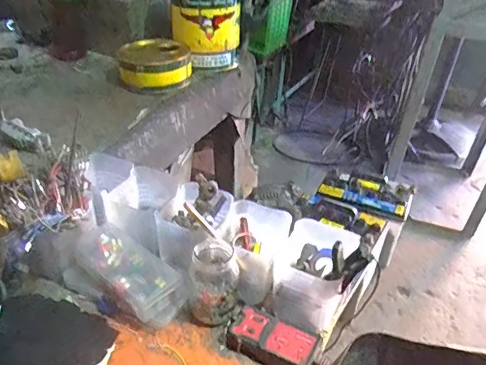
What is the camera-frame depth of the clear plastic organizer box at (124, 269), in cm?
62.8
